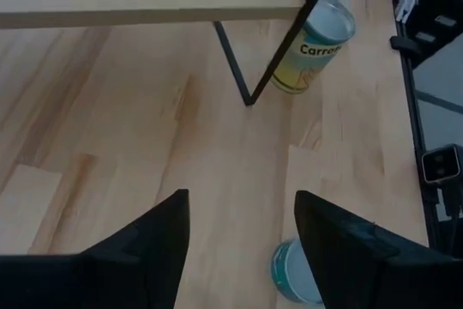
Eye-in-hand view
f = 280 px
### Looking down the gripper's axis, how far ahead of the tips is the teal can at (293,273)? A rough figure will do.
11 centimeters.

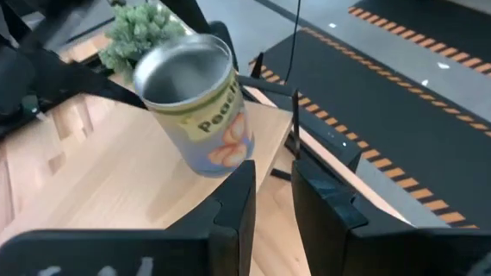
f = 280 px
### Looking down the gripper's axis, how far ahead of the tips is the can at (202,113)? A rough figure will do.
7 centimeters.

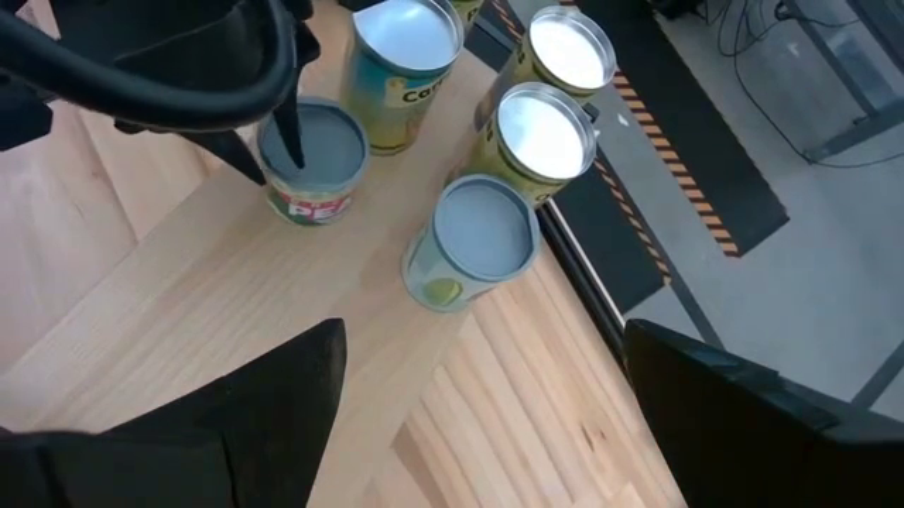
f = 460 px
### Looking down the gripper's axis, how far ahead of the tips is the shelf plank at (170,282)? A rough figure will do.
16 centimeters.

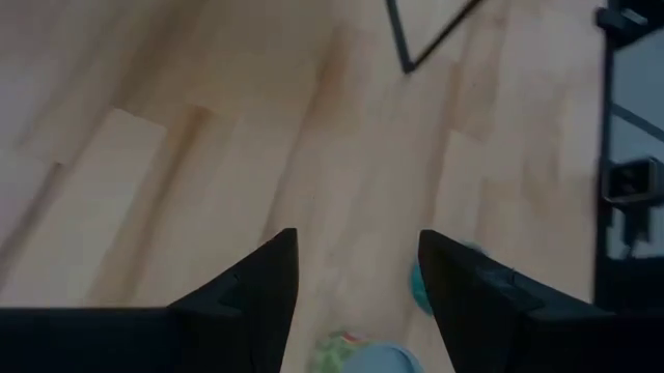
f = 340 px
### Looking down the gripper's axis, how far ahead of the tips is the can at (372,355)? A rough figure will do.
6 centimeters.

